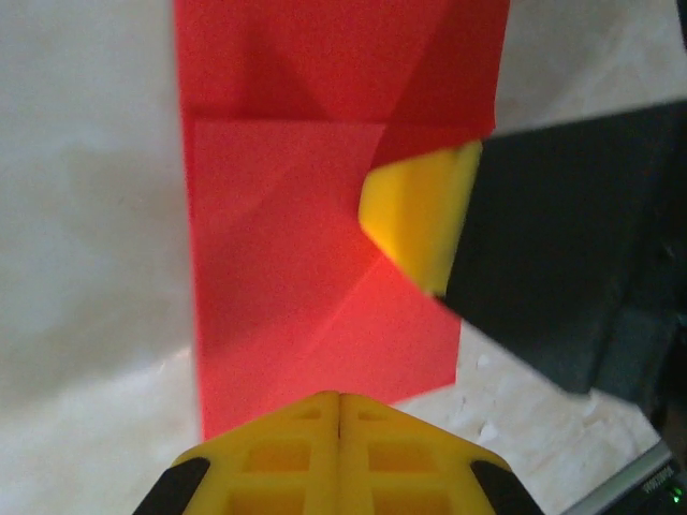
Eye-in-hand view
fingertips to the thin red paper @ (x=322, y=269): 1.6 inches
